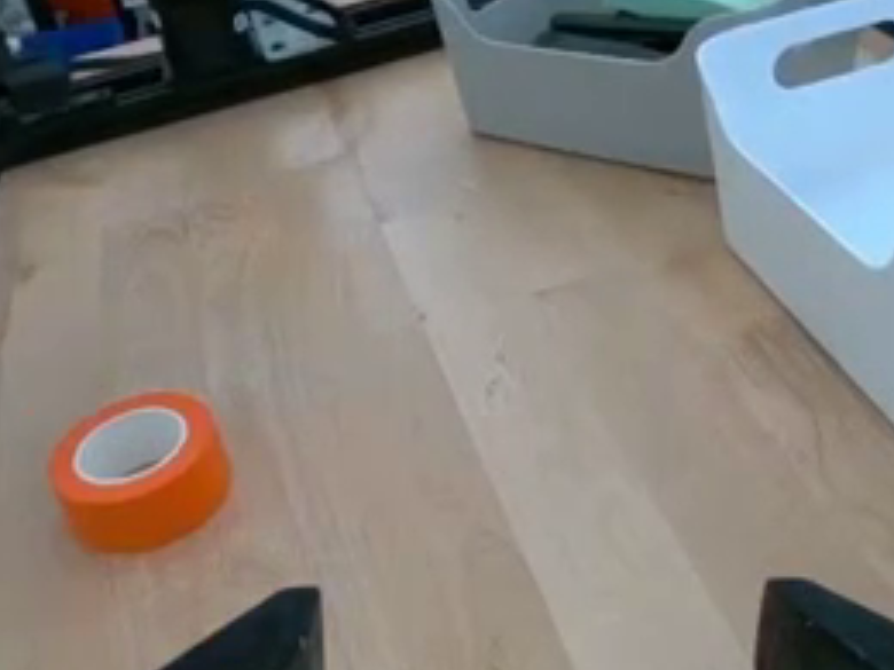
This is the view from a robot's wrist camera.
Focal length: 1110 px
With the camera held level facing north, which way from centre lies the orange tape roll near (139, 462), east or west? west
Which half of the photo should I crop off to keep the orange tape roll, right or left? right
